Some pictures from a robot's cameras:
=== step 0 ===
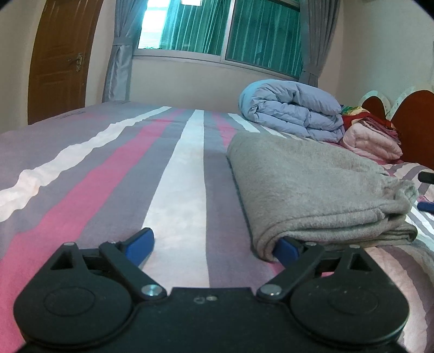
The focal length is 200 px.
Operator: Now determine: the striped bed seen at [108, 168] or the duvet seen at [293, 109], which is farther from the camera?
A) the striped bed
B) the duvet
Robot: B
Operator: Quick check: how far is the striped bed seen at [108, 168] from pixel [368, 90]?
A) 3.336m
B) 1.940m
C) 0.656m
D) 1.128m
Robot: B
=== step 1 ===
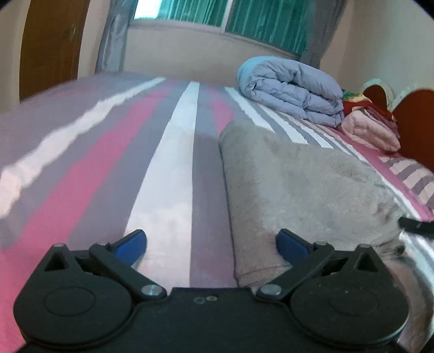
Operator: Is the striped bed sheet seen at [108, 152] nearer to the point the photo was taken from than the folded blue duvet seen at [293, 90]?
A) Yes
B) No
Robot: A
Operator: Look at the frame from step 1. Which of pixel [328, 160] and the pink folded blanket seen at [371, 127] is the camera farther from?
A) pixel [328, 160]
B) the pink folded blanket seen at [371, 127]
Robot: B
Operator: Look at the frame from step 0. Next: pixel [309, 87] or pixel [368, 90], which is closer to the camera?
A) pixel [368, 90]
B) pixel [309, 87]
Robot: B
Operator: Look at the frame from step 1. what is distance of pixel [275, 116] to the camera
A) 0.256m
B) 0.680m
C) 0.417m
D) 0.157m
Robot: B
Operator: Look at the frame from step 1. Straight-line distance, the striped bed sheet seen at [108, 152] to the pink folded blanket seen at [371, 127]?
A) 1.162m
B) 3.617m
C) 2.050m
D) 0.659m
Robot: A
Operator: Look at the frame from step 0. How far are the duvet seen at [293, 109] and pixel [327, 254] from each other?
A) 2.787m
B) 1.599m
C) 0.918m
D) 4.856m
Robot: C
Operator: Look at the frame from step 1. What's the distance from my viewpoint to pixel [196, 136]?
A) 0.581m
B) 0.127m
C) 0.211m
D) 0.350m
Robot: D
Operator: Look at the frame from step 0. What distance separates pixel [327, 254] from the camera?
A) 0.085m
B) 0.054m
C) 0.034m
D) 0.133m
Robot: A
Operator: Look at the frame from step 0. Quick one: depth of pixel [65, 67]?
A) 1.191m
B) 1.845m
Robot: A
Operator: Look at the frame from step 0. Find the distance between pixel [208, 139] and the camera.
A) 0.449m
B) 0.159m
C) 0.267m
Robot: A
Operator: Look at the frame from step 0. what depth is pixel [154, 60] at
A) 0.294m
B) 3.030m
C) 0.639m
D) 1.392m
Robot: D
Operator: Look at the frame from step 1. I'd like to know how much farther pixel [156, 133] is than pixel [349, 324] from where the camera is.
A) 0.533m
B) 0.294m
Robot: B
